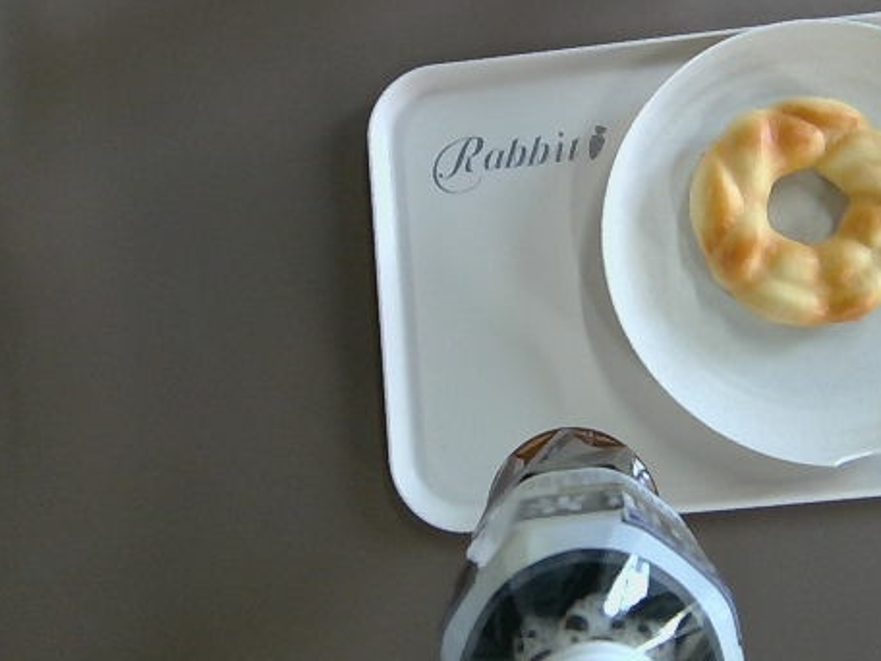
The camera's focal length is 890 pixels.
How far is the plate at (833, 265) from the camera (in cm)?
40.2
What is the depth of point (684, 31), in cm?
45.0
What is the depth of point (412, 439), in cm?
42.6
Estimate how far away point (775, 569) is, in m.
0.406
